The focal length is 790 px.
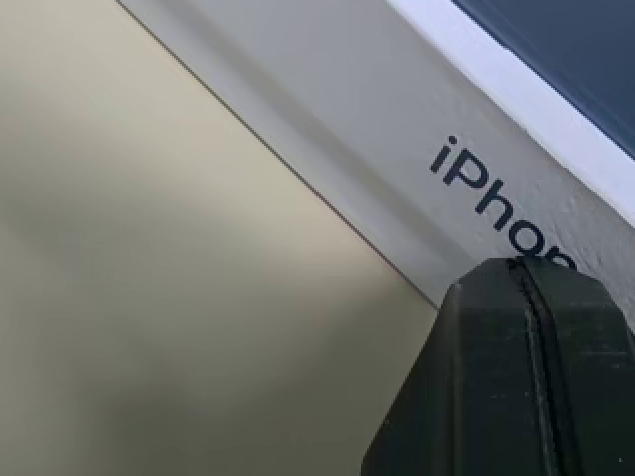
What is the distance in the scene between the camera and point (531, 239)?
0.092 m

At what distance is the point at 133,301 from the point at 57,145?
0.093ft

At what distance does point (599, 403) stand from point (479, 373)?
0.010 metres

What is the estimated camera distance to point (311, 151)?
119 millimetres

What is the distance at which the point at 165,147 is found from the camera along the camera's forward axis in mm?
128

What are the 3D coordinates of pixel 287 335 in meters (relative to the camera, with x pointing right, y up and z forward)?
(-0.004, -0.014, 0.115)

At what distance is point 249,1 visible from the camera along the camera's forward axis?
111 mm

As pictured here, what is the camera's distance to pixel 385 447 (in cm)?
6.7

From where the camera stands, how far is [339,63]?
10.2cm

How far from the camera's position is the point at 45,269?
0.112 meters

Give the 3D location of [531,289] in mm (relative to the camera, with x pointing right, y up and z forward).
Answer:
(23, -5, 81)

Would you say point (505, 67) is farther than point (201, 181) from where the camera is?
No

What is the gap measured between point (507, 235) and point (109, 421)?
5.4cm

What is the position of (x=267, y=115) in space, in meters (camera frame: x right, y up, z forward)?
(-0.007, 0.019, 0.122)

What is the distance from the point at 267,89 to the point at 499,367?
2.58 inches

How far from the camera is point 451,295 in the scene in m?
0.082

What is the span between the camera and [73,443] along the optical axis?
100mm

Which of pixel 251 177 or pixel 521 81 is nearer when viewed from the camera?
pixel 521 81

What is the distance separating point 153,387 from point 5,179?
3.7 centimetres

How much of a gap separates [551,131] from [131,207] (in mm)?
63
